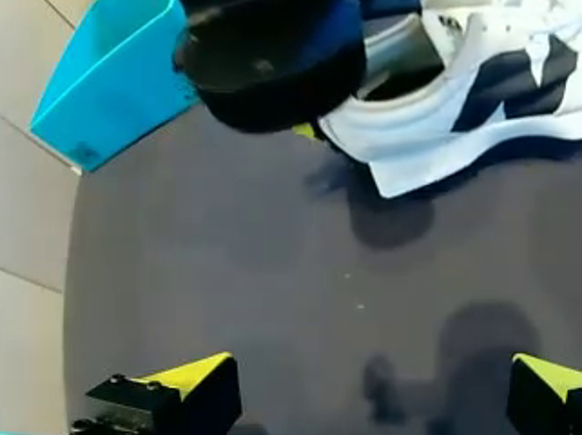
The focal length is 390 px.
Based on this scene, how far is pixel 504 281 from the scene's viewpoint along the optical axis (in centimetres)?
23.9

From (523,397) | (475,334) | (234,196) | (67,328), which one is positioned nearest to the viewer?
(523,397)

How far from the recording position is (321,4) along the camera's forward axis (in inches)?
4.81

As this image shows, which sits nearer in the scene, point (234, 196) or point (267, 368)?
point (267, 368)

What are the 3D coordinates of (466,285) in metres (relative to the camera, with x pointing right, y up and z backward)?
(0.125, -0.050, -0.252)

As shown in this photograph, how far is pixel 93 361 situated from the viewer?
415 millimetres

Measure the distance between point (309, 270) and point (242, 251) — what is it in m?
0.076

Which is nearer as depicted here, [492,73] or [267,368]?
[492,73]

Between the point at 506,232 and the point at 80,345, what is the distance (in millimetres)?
509

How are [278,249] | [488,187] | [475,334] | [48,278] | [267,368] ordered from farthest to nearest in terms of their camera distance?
[48,278] → [278,249] → [267,368] → [488,187] → [475,334]

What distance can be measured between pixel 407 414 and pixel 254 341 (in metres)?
0.141

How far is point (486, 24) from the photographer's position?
0.185 m

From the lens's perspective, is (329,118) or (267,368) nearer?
(329,118)

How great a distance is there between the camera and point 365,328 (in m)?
0.277

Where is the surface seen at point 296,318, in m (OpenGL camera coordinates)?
(0.003, -0.082, -0.308)

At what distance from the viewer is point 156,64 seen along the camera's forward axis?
1.412 feet

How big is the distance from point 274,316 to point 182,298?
0.373ft

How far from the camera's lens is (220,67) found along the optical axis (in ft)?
0.400

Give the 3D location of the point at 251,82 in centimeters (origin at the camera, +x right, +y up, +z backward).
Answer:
(-1.4, 4.2, -11.6)

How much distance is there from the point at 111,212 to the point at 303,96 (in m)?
0.459

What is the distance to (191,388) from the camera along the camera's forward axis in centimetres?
8.3

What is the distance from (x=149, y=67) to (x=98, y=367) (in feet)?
1.199

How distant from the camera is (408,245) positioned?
0.938 feet
